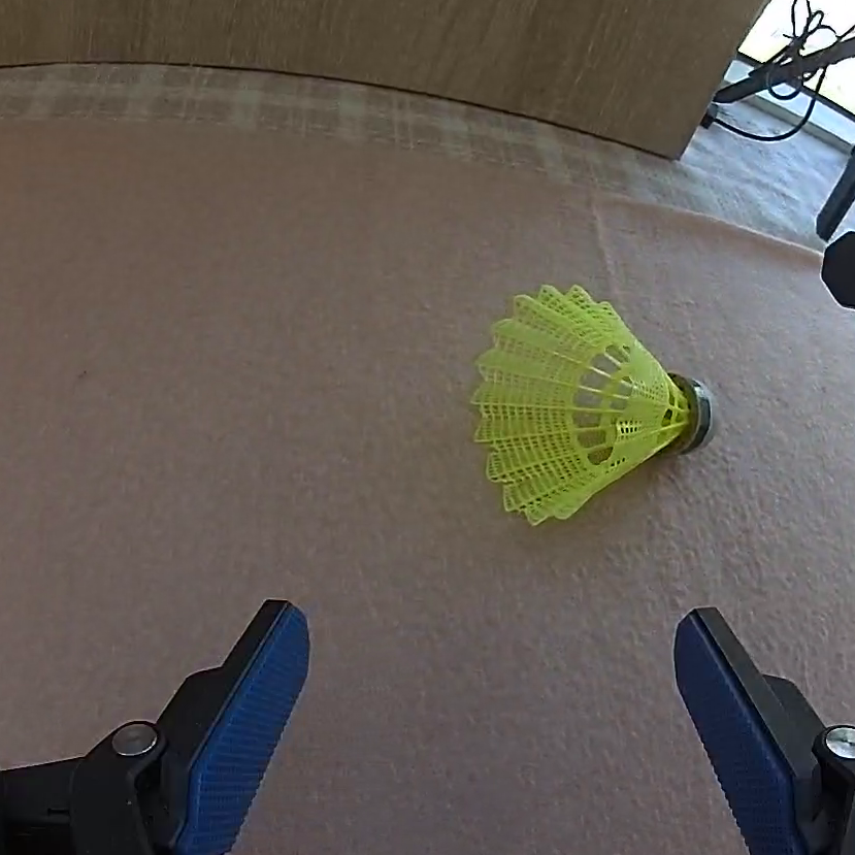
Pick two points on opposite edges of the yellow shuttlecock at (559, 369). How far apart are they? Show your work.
Real size ≈ 5.8 cm
Edges: (518, 295), (620, 478)
Size in the image = √((620 − 518)² + (478 − 295)²) = 210 px
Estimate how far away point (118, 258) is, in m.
0.176
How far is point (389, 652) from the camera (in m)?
0.152
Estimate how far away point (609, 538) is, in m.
0.190
